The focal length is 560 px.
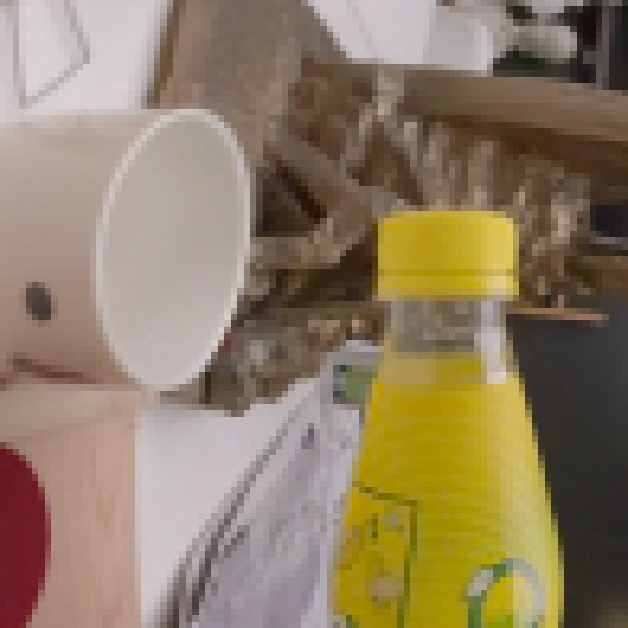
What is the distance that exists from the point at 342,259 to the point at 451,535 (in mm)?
262

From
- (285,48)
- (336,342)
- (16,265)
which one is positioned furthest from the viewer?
(336,342)

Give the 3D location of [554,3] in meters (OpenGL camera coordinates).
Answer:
(0.852, 1.331, -1.878)

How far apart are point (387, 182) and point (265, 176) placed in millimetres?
81

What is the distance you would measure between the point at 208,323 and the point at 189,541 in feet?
0.791

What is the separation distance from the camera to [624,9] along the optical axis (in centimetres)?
196.2

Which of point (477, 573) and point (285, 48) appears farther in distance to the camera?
point (285, 48)

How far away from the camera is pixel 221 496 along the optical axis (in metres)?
0.424

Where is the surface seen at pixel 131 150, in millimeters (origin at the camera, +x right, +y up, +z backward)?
(-47, 42, -130)

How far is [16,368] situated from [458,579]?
13.9 centimetres

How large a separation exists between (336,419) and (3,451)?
547 mm

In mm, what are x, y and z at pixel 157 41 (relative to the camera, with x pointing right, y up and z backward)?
(-89, 144, -257)

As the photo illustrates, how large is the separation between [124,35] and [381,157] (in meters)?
0.194

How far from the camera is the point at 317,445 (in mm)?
616

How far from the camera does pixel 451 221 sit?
10.5cm

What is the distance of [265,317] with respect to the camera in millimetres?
326

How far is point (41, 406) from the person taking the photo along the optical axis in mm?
202

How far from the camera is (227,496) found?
43.5 centimetres

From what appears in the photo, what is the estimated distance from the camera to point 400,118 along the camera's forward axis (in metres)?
0.363

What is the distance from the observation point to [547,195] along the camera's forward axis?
0.415 metres

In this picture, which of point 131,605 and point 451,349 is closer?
point 451,349

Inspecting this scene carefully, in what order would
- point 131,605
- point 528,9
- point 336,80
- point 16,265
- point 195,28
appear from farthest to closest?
point 528,9
point 336,80
point 131,605
point 195,28
point 16,265

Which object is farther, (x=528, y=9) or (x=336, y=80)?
(x=528, y=9)
